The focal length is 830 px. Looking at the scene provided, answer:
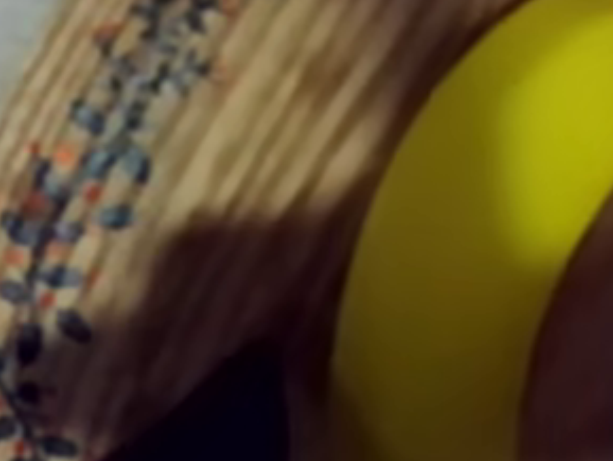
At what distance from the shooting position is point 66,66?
138 mm

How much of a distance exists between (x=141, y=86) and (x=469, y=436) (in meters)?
0.079

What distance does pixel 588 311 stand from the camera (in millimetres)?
152

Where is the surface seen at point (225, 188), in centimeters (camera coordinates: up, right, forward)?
(0.7, -1.4, 14.5)

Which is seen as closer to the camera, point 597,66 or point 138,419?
point 597,66

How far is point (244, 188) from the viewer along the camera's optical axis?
145 mm

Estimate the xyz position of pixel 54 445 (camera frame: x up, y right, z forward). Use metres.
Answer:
(-0.041, -0.051, 0.153)

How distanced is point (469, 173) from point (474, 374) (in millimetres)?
30

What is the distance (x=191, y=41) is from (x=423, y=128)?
4.3 cm

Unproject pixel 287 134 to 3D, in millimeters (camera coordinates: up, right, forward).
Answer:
(16, -3, 143)

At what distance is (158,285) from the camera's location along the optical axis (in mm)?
148

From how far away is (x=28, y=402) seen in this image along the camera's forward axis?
151 millimetres

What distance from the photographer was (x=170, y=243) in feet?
0.480

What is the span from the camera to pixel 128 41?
137 millimetres

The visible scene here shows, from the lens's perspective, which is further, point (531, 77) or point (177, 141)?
point (177, 141)

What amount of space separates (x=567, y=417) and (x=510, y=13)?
80 millimetres

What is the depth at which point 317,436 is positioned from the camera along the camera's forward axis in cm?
15.7

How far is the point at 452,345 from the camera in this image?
0.120 metres

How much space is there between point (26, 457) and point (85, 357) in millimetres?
25

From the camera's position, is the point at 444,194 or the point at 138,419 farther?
the point at 138,419

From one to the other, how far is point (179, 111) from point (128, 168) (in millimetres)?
13
